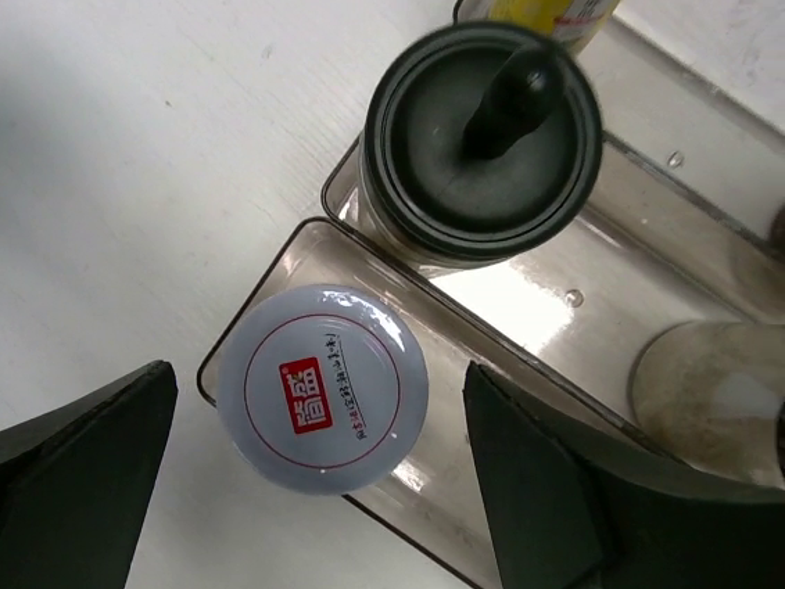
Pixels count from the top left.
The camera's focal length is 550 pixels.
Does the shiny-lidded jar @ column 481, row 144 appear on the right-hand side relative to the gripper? yes
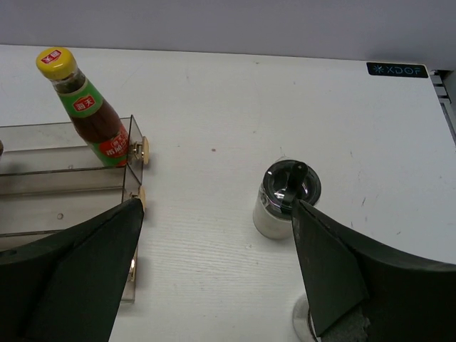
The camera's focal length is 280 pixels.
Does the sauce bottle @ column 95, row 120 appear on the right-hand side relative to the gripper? no
